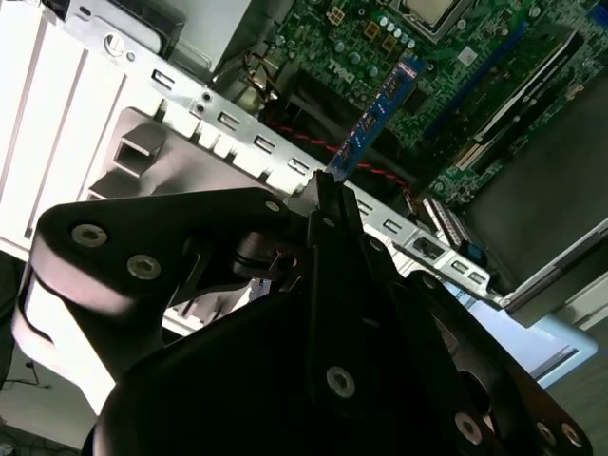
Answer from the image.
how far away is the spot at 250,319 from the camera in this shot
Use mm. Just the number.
79

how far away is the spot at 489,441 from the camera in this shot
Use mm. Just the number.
68

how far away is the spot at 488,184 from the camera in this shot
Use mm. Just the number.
370

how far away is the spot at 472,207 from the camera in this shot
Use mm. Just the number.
377

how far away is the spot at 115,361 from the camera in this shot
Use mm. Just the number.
68

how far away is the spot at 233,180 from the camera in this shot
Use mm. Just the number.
395

